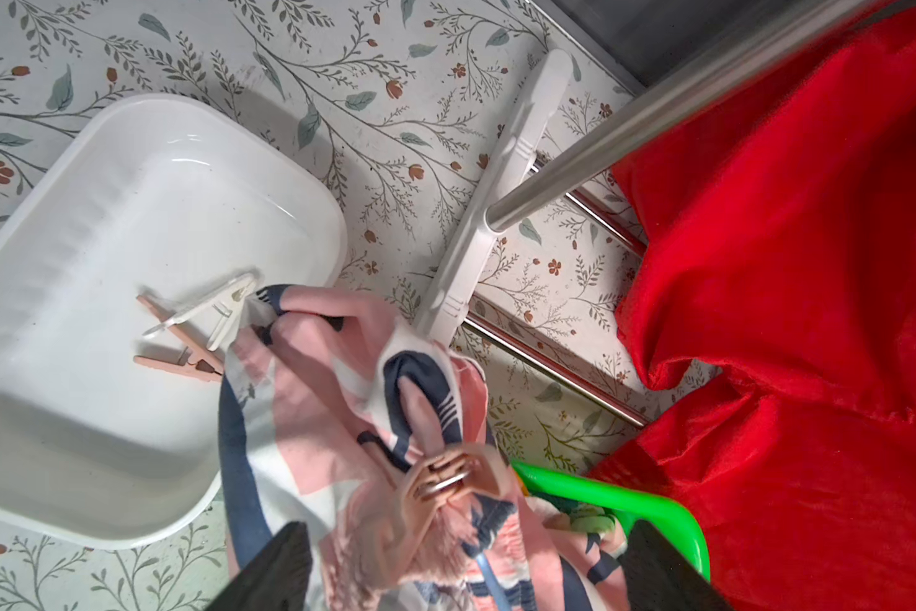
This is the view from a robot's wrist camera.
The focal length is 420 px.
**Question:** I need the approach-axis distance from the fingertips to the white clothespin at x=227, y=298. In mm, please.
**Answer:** About 215 mm along the axis.

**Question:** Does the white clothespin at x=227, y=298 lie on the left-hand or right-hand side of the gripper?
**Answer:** Left, I think.

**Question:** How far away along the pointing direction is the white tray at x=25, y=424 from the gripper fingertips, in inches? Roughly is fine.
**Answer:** Estimated 6 in.

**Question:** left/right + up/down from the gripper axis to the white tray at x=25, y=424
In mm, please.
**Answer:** You'd move 283 mm left and 97 mm down.

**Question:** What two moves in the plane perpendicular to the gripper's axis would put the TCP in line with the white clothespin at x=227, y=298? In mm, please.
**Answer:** You'd move 175 mm left and 46 mm down.

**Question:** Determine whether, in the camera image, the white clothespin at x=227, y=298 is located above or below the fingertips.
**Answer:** In the camera image, the white clothespin at x=227, y=298 is above the fingertips.

